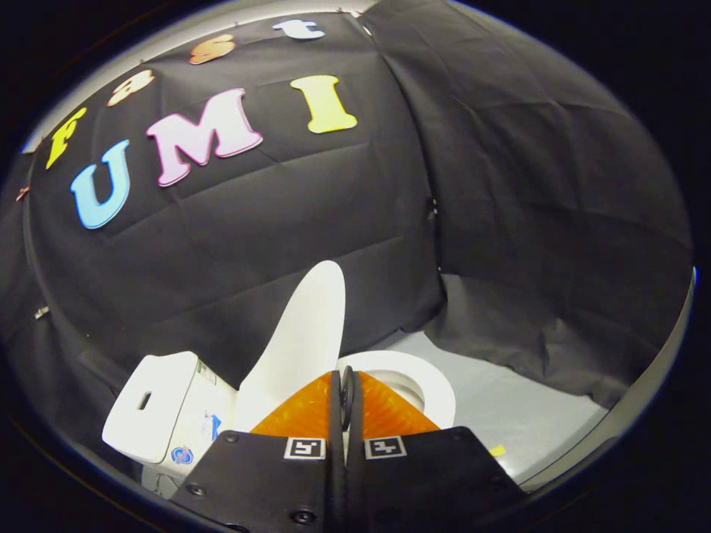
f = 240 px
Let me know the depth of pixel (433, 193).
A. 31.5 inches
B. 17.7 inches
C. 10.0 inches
A. 31.5 inches
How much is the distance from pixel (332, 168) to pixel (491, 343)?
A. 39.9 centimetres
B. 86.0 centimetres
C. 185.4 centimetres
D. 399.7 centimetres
B. 86.0 centimetres
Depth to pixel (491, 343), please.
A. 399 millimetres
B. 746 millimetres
B. 746 millimetres
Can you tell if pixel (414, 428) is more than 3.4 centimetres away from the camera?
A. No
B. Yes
B. Yes
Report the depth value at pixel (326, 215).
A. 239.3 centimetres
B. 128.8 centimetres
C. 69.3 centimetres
C. 69.3 centimetres
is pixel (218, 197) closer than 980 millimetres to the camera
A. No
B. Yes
B. Yes
